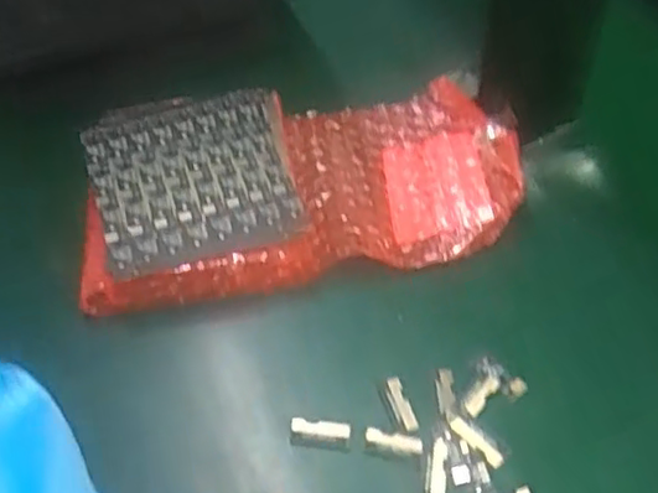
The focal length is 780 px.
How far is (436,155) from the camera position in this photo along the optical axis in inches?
16.52

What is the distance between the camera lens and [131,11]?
43.0 centimetres

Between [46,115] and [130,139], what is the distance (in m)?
0.07

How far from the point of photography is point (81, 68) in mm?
439

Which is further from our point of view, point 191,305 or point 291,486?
point 191,305

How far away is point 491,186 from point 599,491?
15.2cm

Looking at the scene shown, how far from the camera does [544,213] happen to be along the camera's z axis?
1.271ft

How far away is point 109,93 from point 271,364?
20.6 cm

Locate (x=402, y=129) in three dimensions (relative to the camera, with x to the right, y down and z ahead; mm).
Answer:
(41, -66, 439)

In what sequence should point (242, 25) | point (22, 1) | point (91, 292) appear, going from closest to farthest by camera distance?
point (91, 292) → point (22, 1) → point (242, 25)

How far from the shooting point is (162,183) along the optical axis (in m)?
0.39

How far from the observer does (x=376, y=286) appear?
37.1 centimetres

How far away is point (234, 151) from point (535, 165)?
162 millimetres

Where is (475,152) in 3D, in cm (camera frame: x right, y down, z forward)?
(7.7, -4.9, 40.9)

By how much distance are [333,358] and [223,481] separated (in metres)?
0.07

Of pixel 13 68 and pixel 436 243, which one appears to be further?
pixel 13 68

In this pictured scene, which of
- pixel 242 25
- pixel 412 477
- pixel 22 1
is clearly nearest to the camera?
pixel 412 477

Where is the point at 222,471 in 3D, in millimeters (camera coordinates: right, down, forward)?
(-44, 92, 319)

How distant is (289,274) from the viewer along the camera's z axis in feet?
1.22

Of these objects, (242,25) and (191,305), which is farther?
(242,25)

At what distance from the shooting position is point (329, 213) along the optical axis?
38.9 cm

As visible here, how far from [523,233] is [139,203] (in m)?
0.19

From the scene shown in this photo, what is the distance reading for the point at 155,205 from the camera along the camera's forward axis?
1.249 ft
